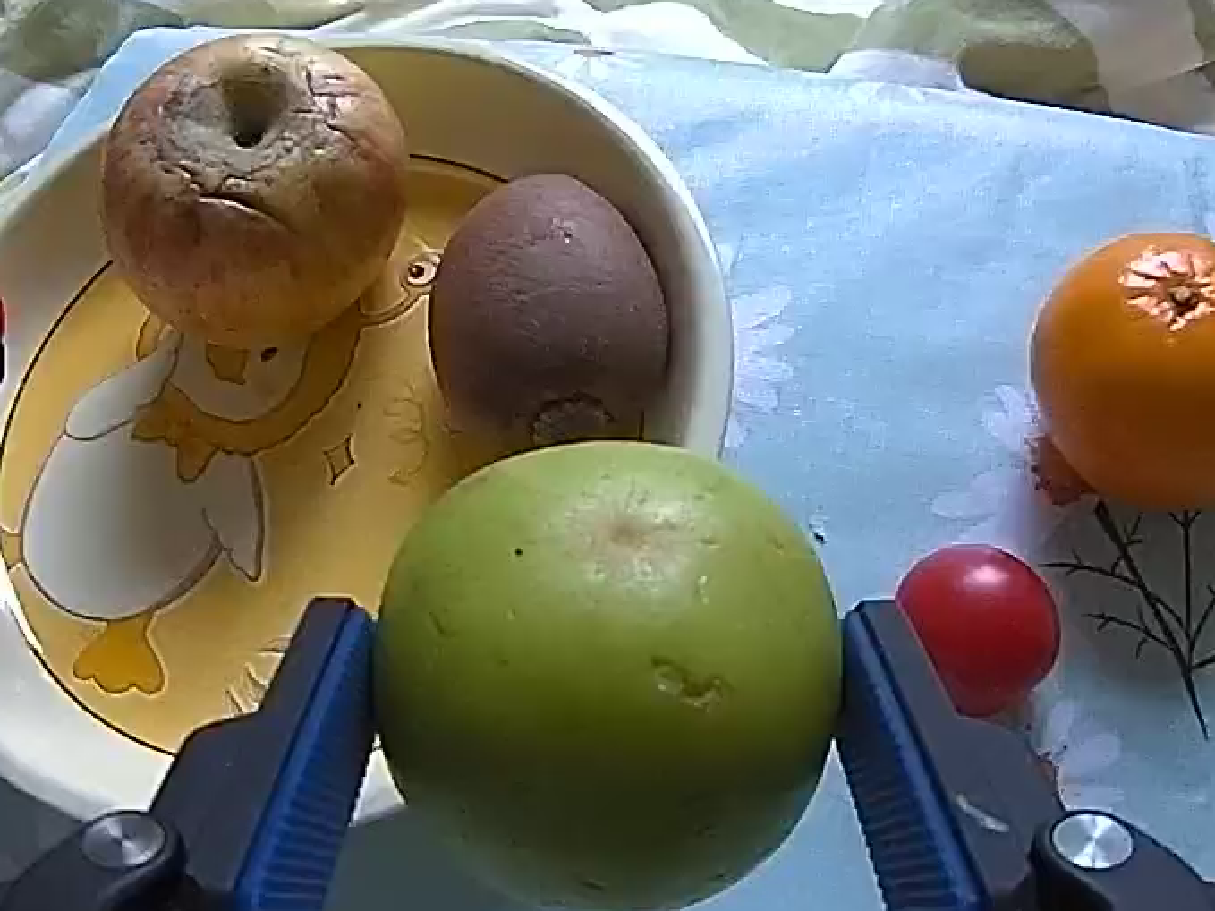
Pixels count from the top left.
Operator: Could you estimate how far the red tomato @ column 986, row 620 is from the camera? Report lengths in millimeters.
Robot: 188 millimetres or so.
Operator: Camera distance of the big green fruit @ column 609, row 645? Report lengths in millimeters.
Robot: Around 98 millimetres.
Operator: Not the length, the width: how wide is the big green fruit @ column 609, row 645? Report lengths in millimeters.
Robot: Approximately 47 millimetres.
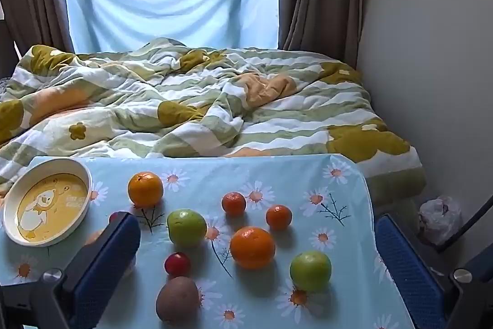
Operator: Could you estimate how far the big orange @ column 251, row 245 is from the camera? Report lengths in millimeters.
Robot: 327 millimetres or so.
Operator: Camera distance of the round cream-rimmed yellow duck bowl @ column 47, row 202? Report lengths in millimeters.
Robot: Around 391 millimetres.
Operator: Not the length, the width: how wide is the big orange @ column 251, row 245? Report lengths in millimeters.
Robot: Approximately 57 millimetres.
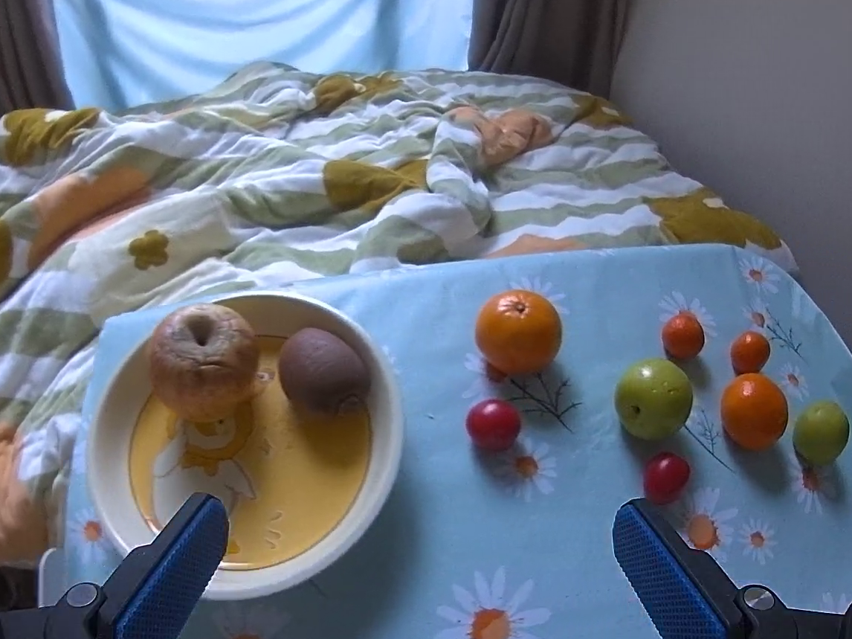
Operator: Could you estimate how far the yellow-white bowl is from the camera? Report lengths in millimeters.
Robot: 302 millimetres or so.
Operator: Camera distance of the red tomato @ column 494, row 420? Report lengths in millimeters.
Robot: Around 267 millimetres.
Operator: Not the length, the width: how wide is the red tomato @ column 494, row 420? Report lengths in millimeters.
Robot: Approximately 33 millimetres.
